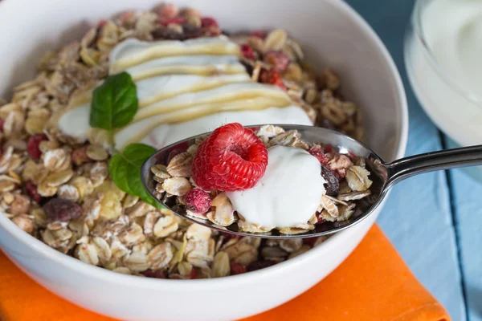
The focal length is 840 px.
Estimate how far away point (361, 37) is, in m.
0.304
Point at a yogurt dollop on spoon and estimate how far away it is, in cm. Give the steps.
Position in the image: (283, 190)
Edge pixels: (246, 221), (319, 161)
Size in pixels = √((319 − 246)² + (221 − 161)²) = 94 px
Physical size ≈ 2.6 cm
Depth = focal length × physical size ÷ size in pixels = 840 × 2.6 ÷ 94 = 23.2 cm
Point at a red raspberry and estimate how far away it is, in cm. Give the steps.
Position in the image: (230, 160)
Edge pixels: (192, 176), (263, 144)
Size in pixels = √((263 − 192)² + (176 − 144)²) = 78 px
Physical size ≈ 2.1 cm
Depth = focal length × physical size ÷ size in pixels = 840 × 2.1 ÷ 78 = 22.6 cm
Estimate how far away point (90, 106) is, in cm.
28.2
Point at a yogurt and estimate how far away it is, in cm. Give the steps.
Position in the image: (185, 91)
Edge pixels: (70, 101), (301, 108)
Size in pixels = √((301 − 70)² + (108 − 101)²) = 231 px
Physical size ≈ 7.8 cm
Depth = focal length × physical size ÷ size in pixels = 840 × 7.8 ÷ 231 = 28.4 cm
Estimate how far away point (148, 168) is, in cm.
25.1
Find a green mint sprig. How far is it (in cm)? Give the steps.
Position in the image: (115, 117)
Edge pixels: (108, 77), (144, 201)
Size in pixels = √((144 − 108)² + (201 − 77)²) = 129 px
Physical size ≈ 4.2 cm
Depth = focal length × physical size ÷ size in pixels = 840 × 4.2 ÷ 129 = 27.3 cm
